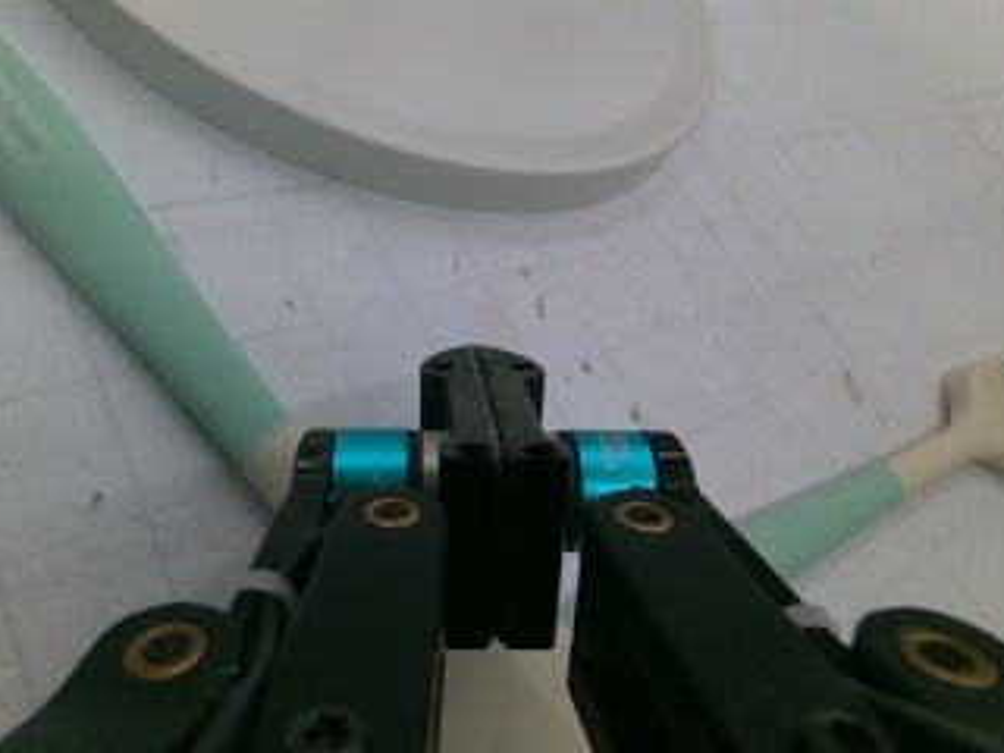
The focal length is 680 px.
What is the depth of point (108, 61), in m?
0.14
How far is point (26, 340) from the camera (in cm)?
10.6
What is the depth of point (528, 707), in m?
0.09
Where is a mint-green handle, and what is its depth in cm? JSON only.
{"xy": [48, 174], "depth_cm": 11.4}
